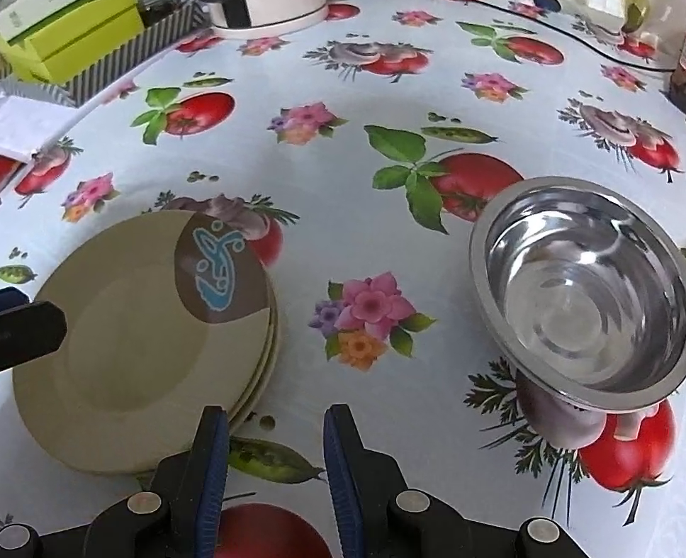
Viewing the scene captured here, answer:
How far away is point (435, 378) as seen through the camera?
0.20 m

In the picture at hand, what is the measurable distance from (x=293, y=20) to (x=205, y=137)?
211 mm

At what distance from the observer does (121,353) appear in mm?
198

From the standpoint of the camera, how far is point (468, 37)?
1.332 feet

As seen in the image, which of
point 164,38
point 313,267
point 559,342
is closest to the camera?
point 559,342

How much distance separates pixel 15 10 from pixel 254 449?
52.1cm

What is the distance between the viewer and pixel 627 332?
0.20 m

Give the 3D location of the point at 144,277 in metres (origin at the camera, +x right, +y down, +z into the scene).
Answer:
(-0.108, -0.002, 0.221)

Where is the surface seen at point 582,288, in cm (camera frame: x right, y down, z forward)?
(13.6, 0.3, 22.0)

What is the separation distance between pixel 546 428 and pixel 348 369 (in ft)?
0.33

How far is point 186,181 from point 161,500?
10.40 inches

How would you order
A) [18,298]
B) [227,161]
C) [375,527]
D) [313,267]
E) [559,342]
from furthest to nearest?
1. [227,161]
2. [313,267]
3. [559,342]
4. [18,298]
5. [375,527]

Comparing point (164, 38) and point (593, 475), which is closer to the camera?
point (593, 475)

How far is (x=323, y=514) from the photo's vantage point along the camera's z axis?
0.548 ft

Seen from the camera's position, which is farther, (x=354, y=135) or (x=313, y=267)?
(x=354, y=135)

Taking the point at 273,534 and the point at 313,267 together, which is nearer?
the point at 273,534

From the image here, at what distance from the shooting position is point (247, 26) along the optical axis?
42.2 cm

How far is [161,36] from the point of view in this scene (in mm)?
457

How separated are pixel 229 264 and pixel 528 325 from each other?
0.15 metres

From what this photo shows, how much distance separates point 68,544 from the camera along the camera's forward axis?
2.29 inches

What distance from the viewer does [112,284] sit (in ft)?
0.73

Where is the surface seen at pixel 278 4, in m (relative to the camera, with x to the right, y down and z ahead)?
(-0.058, -0.303, 0.408)

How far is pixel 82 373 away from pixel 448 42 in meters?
0.43
